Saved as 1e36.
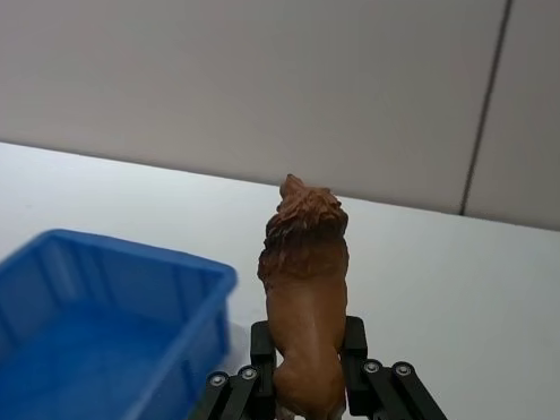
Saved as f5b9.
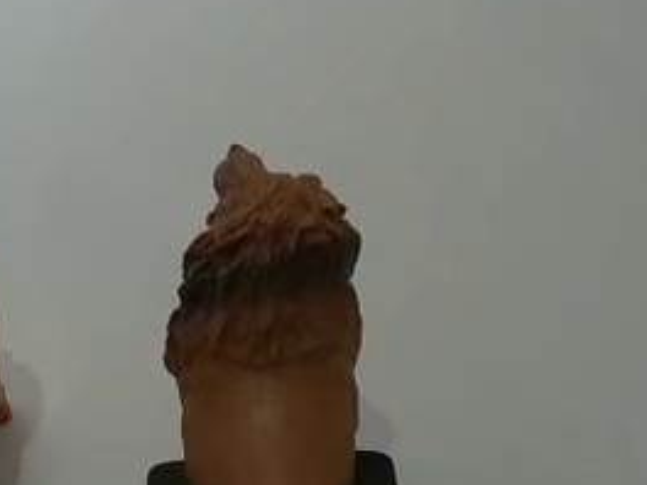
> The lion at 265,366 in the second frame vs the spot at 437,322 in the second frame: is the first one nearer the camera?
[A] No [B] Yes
[B]
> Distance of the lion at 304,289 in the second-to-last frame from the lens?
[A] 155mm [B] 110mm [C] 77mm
[A]
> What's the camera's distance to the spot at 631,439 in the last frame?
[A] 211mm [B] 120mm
[A]
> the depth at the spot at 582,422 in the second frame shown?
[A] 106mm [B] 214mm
[B]
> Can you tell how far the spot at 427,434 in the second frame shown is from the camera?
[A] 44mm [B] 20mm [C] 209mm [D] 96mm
[C]
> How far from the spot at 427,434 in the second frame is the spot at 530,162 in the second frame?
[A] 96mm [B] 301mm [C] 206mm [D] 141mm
[A]
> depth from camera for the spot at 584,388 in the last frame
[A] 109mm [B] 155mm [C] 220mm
[C]
